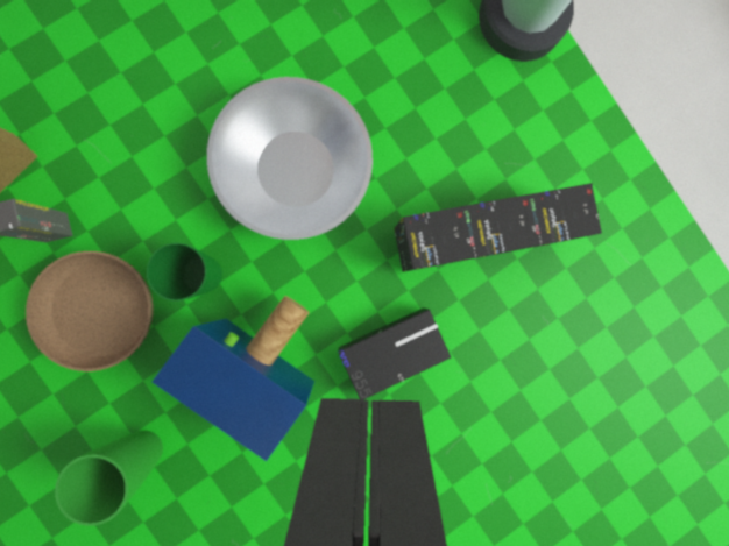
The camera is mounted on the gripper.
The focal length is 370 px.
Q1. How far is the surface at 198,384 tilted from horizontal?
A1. 0°.

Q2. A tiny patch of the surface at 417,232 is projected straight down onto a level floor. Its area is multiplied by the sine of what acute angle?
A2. 90°.

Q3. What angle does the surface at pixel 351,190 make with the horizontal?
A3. 47°.

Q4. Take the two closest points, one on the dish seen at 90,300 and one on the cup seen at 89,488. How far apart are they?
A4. 6.2cm.

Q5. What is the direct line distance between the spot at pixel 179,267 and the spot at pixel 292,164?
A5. 14.2cm.

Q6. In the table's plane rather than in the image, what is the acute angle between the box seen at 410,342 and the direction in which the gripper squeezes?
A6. 26°.

